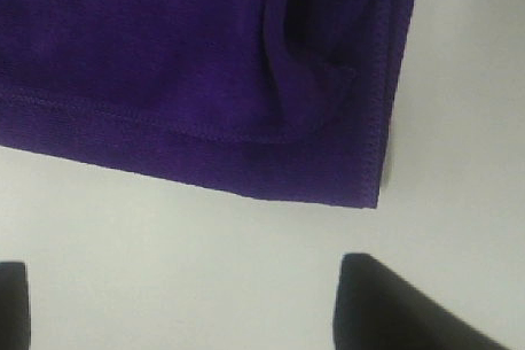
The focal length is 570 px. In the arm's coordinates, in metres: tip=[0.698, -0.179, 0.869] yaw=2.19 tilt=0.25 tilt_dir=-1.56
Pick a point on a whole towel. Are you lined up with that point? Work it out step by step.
Whole towel: pixel (209, 41)
Spot straight below the gripper: (229, 170)
Error right in the picture ≈ -0.008 m
Error up in the picture ≈ 0.050 m
Picture right, in the arm's axes = (cos(yaw), sin(yaw)) = (cos(2.19), sin(2.19)) = (-0.580, 0.814)
Picture up, in the arm's axes = (-sin(yaw), cos(yaw)) = (-0.814, -0.580)
Move = error right × picture right + error up × picture up = -0.008 × (-0.580, 0.814) + 0.050 × (-0.814, -0.580) = (-0.036, -0.036) m
Goal = tip + move = (0.698, -0.179) + (-0.036, -0.036) = (0.662, -0.215) m
Length of the move = √((-0.036)² + (-0.036)²) = 0.051 m
Lined up (within 0.02 m)? 0.051 ≥ 0.02, so no
